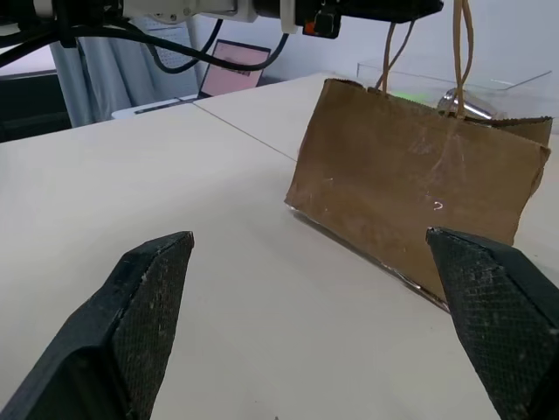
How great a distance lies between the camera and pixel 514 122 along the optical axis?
0.24 meters

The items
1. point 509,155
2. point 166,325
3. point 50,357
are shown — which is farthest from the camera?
point 509,155

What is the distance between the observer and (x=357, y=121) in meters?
0.30

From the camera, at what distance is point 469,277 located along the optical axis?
0.265 ft

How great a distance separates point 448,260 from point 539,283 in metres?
0.03

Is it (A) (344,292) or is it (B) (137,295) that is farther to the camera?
(A) (344,292)

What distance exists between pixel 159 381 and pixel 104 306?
25 mm

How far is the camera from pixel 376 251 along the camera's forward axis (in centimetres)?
29.2

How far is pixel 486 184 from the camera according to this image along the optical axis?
0.786ft

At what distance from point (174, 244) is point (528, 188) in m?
0.24

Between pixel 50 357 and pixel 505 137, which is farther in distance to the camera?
pixel 505 137

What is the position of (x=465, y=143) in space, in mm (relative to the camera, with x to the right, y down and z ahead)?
(137, -48, 245)

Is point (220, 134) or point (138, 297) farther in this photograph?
point (220, 134)

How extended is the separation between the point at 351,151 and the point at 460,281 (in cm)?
23.3

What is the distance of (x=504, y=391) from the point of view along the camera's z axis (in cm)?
6.9

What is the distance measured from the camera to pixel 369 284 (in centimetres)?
27.6

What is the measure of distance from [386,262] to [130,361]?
0.833 feet

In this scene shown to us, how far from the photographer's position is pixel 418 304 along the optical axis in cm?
25.7

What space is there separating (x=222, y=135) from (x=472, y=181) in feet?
1.29

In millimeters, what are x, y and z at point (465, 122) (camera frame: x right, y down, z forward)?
(136, -63, 243)

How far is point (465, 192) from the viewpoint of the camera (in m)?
0.25

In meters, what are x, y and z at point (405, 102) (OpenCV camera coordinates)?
(0.104, -0.085, 0.270)

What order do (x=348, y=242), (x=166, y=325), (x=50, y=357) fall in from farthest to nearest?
(x=348, y=242) → (x=166, y=325) → (x=50, y=357)
